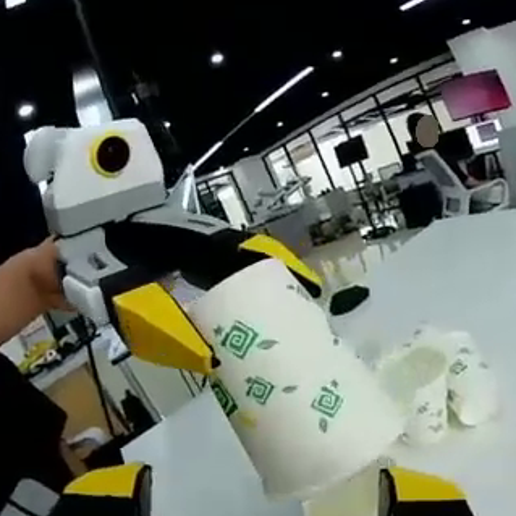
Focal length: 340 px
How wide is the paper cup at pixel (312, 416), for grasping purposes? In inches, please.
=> 2.1 in
